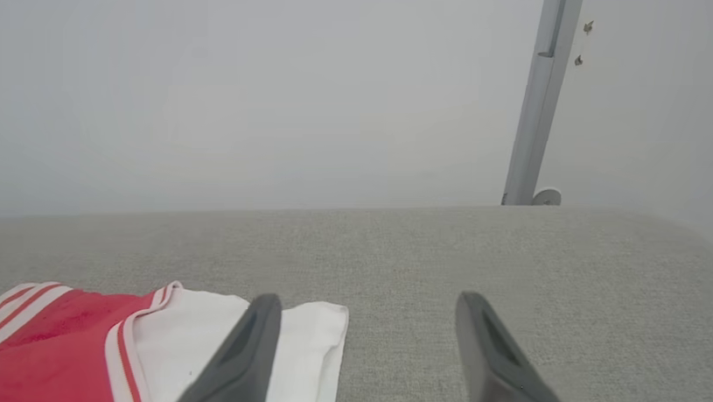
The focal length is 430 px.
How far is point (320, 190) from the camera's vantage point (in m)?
0.592

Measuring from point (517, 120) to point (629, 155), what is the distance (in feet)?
0.659

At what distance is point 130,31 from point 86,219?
215mm

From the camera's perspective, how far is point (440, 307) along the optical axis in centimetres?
29.1

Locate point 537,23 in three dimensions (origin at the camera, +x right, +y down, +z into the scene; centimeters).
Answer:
(20.4, -20.0, 49.5)

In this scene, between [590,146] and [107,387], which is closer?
[107,387]

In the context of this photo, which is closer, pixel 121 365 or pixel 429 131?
pixel 121 365

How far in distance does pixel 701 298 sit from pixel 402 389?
0.805 feet

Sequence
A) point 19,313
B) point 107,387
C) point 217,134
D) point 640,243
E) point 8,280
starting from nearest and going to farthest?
point 107,387
point 19,313
point 8,280
point 640,243
point 217,134

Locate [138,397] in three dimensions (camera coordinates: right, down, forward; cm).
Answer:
(-11.5, 10.3, 21.9)

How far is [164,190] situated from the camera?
57.9cm

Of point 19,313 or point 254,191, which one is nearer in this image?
point 19,313

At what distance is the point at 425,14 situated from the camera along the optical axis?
48.5 centimetres

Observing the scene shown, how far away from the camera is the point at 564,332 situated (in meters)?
0.274

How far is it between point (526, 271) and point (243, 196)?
0.391 meters

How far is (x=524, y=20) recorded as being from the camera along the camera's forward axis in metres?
0.493

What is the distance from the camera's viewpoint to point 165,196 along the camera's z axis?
22.98 inches

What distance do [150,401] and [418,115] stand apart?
43.1cm

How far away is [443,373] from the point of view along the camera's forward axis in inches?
9.61

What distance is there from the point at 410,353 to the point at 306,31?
1.228 feet

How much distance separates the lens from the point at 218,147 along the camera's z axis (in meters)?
0.552

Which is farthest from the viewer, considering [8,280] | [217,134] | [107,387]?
[217,134]

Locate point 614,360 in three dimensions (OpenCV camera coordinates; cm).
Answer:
(15.8, 9.8, 25.5)
